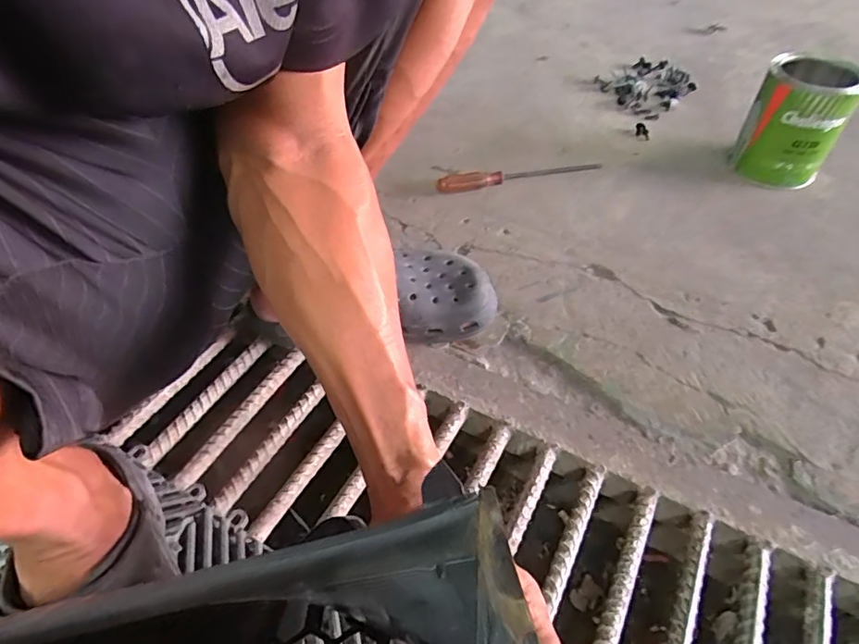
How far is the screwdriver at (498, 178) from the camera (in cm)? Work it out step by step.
Opposite edges: (435, 185), (601, 167)
Physical span across the view ≈ 22.6 cm
Span in pixels = √((601 − 435)² + (185 − 167)²) = 167 px
Focal length ≈ 530 px
Distance = focal length × physical span / span in pixels = 530 × 22.6 / 167 = 71.7 cm
